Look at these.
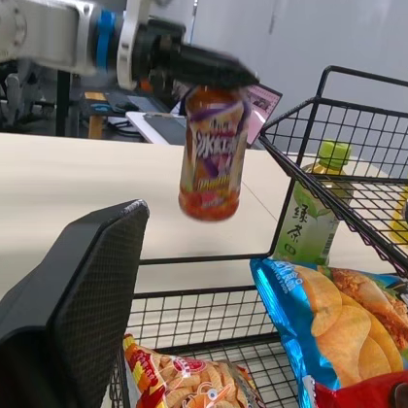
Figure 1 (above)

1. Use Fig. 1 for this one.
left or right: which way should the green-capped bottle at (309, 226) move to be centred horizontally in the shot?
Left.
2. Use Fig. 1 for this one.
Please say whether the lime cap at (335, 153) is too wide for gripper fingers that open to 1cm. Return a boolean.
True
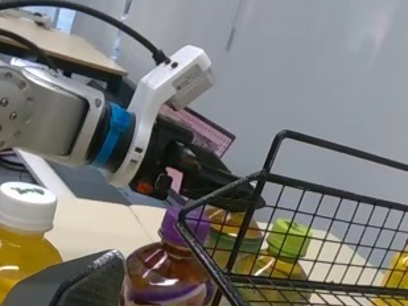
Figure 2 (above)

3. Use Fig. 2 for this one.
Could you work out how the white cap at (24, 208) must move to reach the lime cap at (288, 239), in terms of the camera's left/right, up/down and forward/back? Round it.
14cm right, 2cm down and 11cm forward.
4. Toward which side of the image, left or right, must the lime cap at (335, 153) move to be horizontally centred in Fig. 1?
Left.
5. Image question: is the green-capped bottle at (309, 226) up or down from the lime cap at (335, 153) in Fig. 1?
Down.
